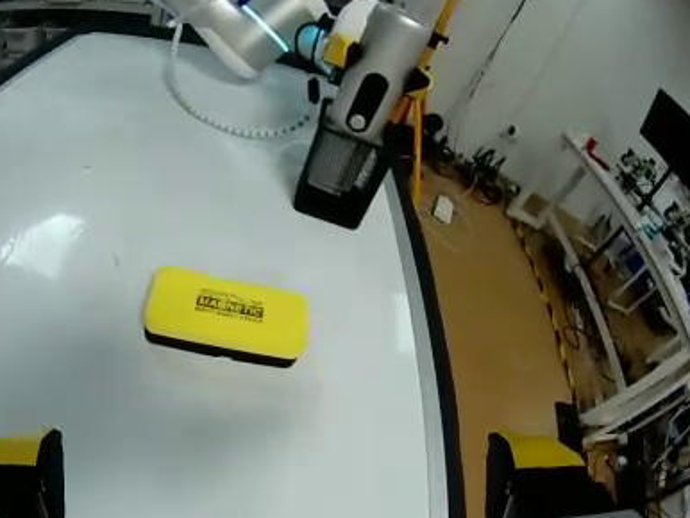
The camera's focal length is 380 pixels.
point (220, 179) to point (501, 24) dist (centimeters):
253.0
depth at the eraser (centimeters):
24.3
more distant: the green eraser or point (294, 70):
not in frame
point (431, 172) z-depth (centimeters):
239.9
